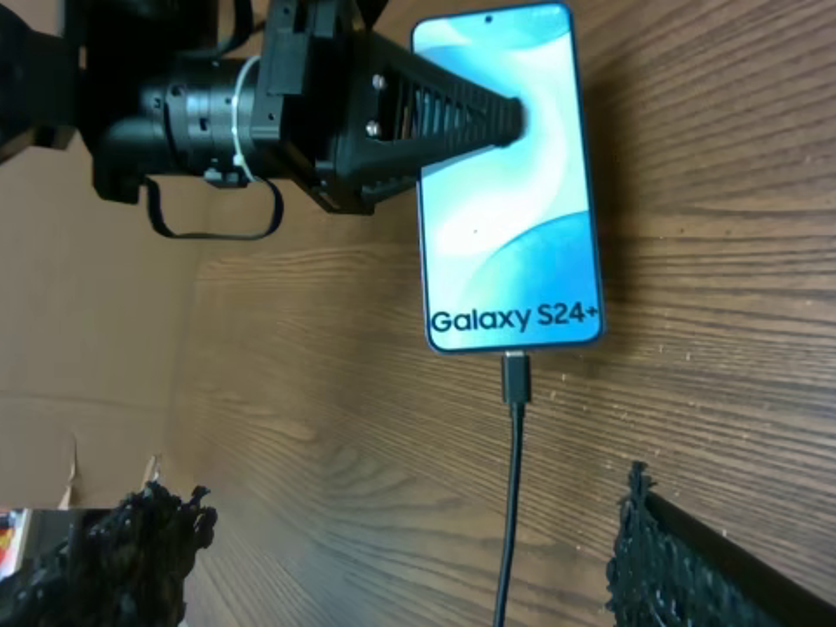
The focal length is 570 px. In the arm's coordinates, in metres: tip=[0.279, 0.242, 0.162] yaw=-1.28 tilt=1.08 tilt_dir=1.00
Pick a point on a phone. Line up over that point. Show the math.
Phone: pixel (507, 199)
Going straight down, the gripper lands at: (792, 503)
Error right in the image ≈ -0.066 m
Error up in the image ≈ 0.125 m
Image right, in the arm's axes = (cos(yaw), sin(yaw)) = (cos(-1.28), sin(-1.28)) = (0.287, -0.958)
Image up, in the arm's axes = (-sin(yaw), cos(yaw)) = (0.958, 0.287)
Move = error right × image right + error up × image up = -0.066 × (0.287, -0.958) + 0.125 × (0.958, 0.287) = (0.101, 0.099) m
Goal = tip + move = (0.279, 0.242) + (0.101, 0.099) = (0.380, 0.341) m
Length of the move = √(0.101² + 0.099²) = 0.141 m
Lined up to begin with (within 0.02 m)? 0.141 ≥ 0.02, so no
